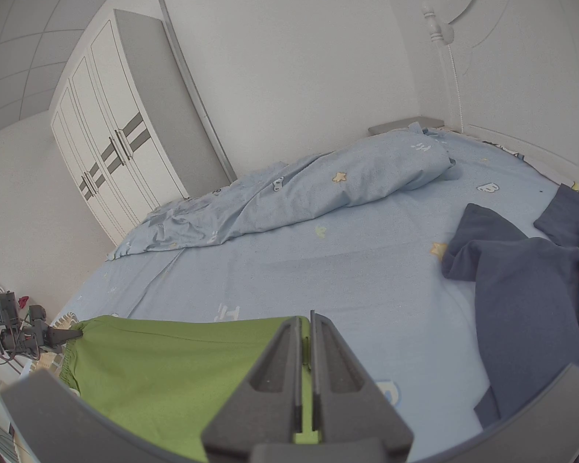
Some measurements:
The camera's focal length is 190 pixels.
The point at (418,269) has a depth from the camera of 21.7cm.
The point at (203,117) is at a depth of 130.0cm.
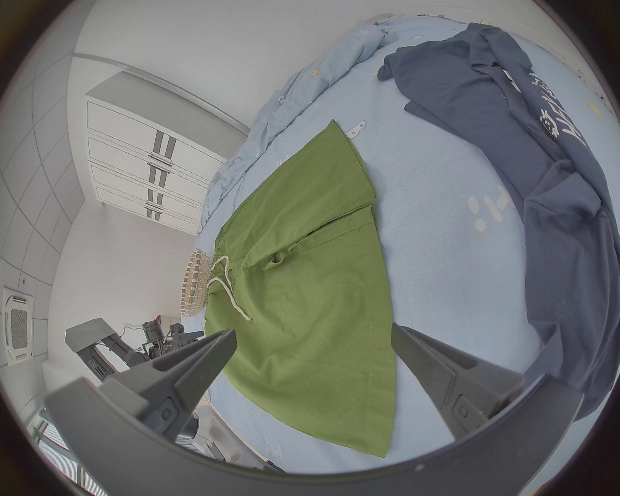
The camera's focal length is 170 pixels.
The point at (328,150) has a depth from the camera of 28.4cm.
The point at (383,229) is at a depth of 17.4cm.
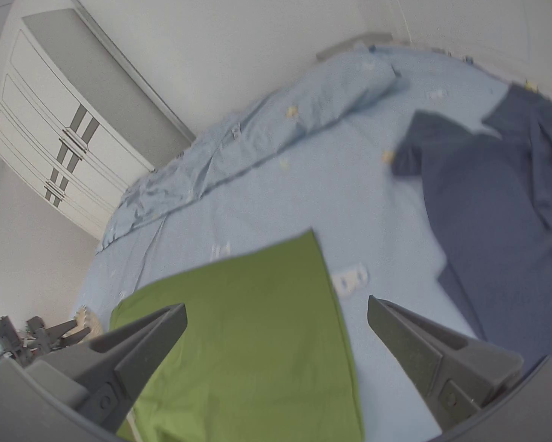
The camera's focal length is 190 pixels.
The point at (445,237) has a depth from the camera of 16.8cm.
The point at (116,254) is at a depth of 68.8cm.
